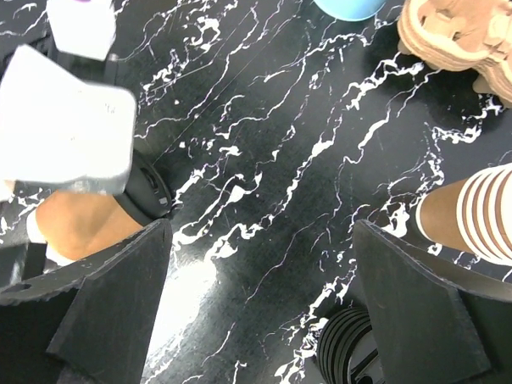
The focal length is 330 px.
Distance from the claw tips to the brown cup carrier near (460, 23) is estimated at 0.40 m.
